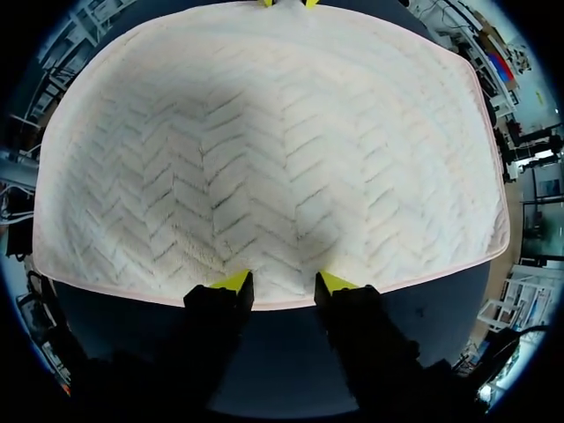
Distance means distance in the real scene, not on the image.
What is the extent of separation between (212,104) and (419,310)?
24.9cm

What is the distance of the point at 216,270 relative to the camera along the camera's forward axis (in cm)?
10.6

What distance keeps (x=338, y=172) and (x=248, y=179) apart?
0.057 metres

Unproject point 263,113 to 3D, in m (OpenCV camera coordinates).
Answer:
(-0.015, -0.065, 0.113)

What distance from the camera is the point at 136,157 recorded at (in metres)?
0.104

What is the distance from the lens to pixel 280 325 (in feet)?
0.367

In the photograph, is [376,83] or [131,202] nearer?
[131,202]

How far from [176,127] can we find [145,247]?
89mm

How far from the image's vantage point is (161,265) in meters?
0.103

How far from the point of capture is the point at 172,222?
105 millimetres

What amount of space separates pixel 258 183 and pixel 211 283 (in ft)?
0.232

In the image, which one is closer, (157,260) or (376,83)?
(157,260)

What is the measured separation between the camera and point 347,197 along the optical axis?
11.5 centimetres

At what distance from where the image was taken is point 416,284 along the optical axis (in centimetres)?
12.4

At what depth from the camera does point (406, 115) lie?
123 mm

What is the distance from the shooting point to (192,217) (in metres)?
0.106

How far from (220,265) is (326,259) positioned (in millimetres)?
66

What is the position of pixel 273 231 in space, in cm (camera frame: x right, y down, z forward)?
(-0.8, 1.3, 11.0)

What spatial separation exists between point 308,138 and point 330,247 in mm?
71

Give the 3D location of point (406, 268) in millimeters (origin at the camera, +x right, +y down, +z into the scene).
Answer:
(93, 46, 117)
